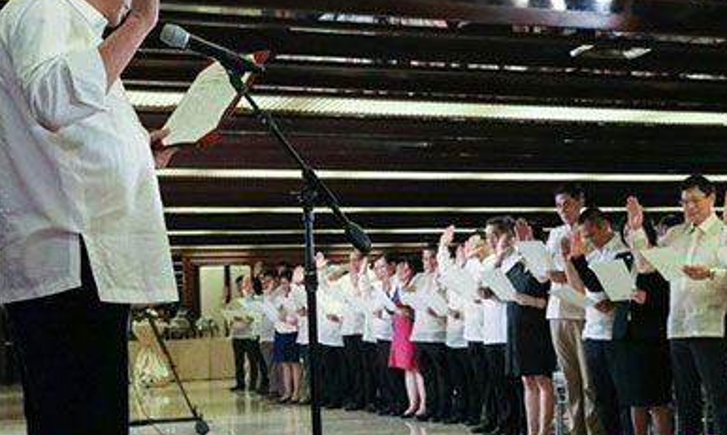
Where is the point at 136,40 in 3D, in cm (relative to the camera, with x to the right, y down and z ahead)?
(-46, -36, 236)

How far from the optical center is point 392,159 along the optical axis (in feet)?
31.9

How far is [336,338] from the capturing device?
488 inches

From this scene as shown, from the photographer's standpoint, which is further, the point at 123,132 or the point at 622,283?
the point at 622,283

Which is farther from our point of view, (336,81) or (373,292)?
(373,292)

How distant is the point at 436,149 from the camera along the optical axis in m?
9.49

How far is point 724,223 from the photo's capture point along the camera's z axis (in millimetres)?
5820

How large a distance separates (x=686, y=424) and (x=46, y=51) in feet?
13.9

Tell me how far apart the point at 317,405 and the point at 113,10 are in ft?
3.53

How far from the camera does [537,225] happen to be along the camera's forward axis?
15277 millimetres

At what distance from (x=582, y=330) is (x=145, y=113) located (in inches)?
137

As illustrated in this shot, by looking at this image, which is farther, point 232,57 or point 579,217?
point 579,217

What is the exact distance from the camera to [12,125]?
7.93 ft

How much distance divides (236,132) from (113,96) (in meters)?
6.18

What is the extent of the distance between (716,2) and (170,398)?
9769mm

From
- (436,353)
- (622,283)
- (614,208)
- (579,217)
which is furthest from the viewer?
(614,208)

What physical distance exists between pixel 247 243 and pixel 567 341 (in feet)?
40.9

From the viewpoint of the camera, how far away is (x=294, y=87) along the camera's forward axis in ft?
23.8

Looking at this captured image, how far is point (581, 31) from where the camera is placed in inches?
252

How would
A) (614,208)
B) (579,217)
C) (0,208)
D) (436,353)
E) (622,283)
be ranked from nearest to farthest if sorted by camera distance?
(0,208) → (622,283) → (579,217) → (436,353) → (614,208)

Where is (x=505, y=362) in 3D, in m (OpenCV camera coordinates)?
(1.02, 1.05, 7.85)

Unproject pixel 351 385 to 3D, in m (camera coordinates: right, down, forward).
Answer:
(-0.14, 1.89, 12.42)

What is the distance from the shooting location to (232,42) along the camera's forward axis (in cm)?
636
